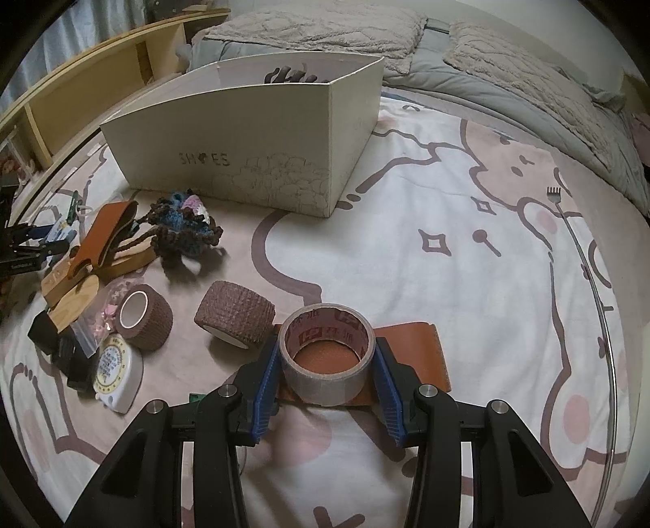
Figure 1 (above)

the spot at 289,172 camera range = 0.182 meters
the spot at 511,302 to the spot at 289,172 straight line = 0.208 meters
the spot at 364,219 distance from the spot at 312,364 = 0.134 meters
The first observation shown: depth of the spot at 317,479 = 0.105 meters
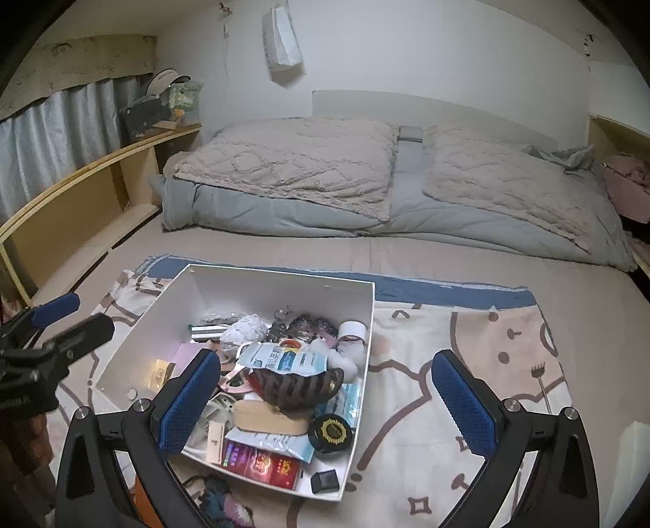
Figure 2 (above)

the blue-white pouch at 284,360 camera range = 0.278 meters
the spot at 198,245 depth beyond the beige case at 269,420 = 0.416 meters
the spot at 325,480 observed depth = 0.208 meters
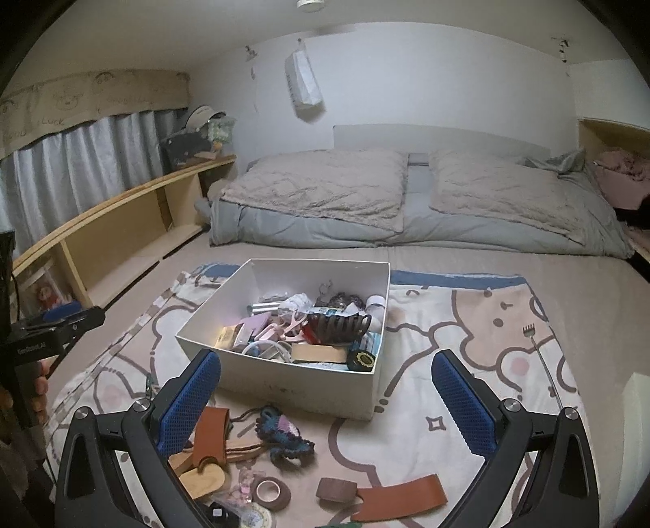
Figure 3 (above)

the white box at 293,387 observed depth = 0.306 meters
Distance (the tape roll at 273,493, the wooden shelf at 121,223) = 1.143 meters
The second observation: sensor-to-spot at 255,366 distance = 0.255 meters
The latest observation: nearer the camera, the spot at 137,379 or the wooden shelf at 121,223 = the spot at 137,379
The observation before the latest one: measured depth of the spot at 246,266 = 0.578 meters
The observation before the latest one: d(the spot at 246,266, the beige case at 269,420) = 0.411 meters
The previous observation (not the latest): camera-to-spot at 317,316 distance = 0.388 meters
